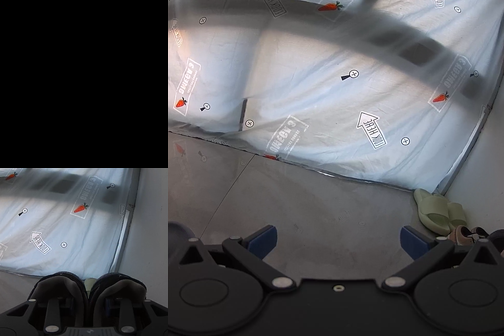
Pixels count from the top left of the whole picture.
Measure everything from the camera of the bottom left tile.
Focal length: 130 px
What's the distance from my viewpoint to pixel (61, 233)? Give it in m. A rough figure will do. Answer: Approximately 0.60m.
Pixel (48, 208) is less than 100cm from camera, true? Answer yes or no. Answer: yes
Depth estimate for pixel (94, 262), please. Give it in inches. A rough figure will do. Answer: It's roughly 27in from the lens.
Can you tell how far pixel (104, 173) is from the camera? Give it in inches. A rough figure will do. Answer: The depth is 22in.
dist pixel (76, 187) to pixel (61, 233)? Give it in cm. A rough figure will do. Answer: Approximately 24cm.
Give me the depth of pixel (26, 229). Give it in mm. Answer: It's 603mm away.
